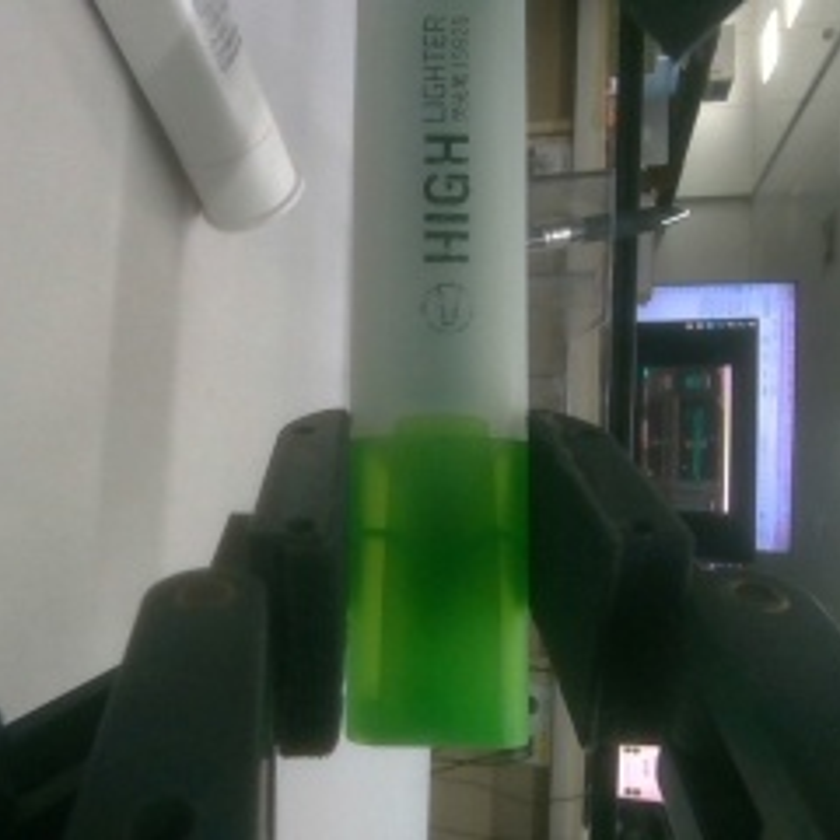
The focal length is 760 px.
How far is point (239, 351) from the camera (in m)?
0.217
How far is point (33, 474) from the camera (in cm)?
13.9
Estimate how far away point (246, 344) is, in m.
0.220
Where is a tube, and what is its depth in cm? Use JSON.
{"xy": [435, 656], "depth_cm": 7.9}
